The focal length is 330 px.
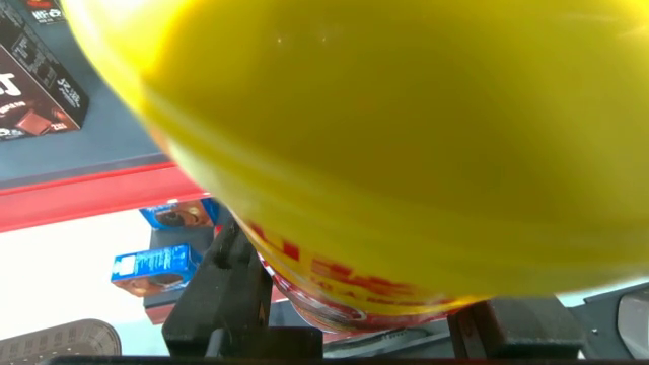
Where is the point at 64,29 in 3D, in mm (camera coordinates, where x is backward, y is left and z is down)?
(-376, 295, -179)

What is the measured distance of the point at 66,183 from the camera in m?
0.272

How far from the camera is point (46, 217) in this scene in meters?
0.288

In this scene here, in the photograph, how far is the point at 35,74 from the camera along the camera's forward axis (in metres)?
0.253

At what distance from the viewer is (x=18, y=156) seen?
28.1cm

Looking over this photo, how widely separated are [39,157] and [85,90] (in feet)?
0.268

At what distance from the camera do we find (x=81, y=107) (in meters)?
0.300

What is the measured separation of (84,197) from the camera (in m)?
0.282

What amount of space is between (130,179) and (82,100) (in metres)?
0.097

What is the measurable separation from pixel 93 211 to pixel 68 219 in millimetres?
23

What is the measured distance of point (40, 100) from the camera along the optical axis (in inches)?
10.47

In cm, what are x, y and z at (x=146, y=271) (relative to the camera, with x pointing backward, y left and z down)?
(-54.7, 29.3, 13.9)

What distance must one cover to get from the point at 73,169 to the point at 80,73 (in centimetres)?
12.6

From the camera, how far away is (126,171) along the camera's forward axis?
10.77 inches

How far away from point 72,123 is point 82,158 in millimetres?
38

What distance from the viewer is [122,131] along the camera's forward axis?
0.955 ft

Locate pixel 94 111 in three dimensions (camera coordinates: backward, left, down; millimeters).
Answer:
(-307, 213, -71)

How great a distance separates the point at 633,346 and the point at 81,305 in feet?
3.477
